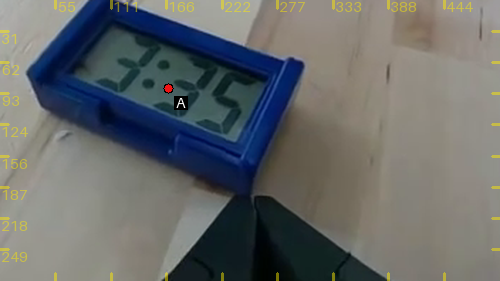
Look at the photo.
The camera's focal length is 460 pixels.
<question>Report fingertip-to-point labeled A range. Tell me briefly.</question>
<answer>roughly 3.7 centimeters</answer>
